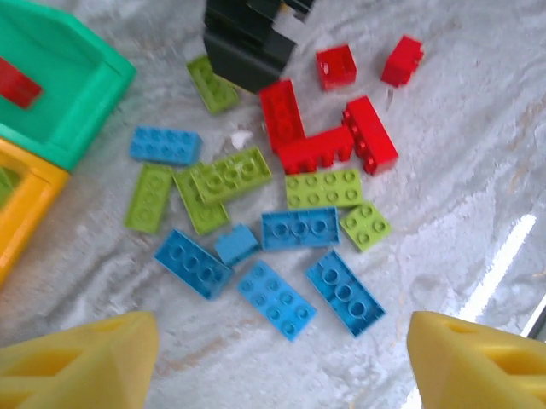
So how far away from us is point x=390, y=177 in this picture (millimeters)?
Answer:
~302 mm
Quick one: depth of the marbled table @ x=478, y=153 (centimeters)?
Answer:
~29.7 cm
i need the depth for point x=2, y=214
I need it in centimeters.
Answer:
~28.7 cm
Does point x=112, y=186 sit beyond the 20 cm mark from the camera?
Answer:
yes
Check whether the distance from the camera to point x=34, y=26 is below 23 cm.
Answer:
no
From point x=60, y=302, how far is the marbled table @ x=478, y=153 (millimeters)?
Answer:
~408 mm
